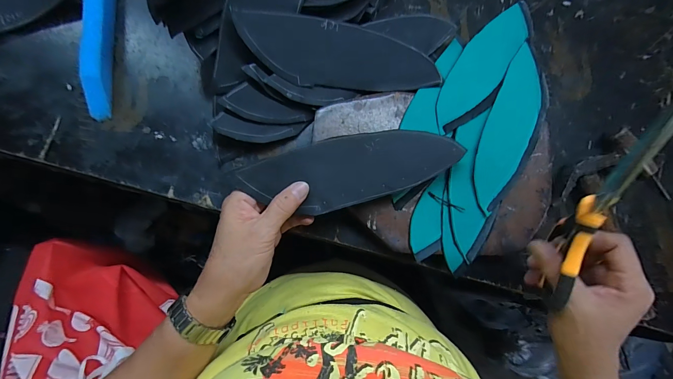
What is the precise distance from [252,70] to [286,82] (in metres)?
0.035

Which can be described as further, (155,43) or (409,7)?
(409,7)

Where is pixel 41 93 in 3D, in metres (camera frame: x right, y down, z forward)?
(-0.311, -0.101, 0.327)

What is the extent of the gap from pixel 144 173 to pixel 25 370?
0.354 meters

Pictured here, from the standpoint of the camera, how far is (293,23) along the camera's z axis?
314 millimetres

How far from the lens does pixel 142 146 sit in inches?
12.90

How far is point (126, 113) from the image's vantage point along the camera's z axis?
33.3 centimetres

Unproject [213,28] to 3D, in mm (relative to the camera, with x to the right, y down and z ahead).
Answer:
(-119, -156, 301)

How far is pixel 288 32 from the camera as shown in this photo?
0.314 m

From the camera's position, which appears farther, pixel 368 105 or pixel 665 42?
pixel 665 42

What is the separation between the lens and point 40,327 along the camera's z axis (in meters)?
0.418

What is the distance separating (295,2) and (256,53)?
65 millimetres

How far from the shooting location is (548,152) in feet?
1.186

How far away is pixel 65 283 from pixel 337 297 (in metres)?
0.425

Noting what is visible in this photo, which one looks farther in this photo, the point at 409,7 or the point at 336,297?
the point at 409,7

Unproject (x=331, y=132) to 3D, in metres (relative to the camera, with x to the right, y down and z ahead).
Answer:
(-0.005, -0.061, 0.332)

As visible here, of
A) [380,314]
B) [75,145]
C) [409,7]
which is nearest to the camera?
[380,314]

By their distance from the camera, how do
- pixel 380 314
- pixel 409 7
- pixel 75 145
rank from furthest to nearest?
pixel 409 7 → pixel 75 145 → pixel 380 314

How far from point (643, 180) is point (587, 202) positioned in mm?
230

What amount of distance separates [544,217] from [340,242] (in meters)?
0.230

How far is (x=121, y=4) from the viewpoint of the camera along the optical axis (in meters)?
0.349

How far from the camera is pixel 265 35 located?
306mm

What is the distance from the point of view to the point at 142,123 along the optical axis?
333 mm
